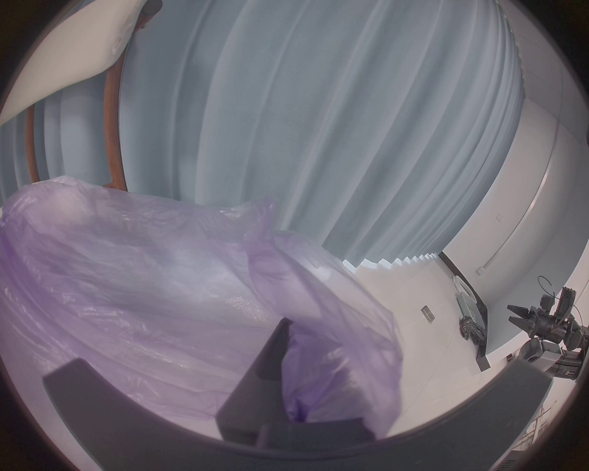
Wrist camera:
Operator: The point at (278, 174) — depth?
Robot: 36.1 centimetres
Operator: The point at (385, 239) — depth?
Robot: 85.2 centimetres
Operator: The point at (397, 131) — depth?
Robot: 39.7 centimetres
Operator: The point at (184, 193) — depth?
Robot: 34.9 centimetres
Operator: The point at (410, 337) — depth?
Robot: 63.3 centimetres
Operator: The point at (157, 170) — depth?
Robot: 28.8 centimetres
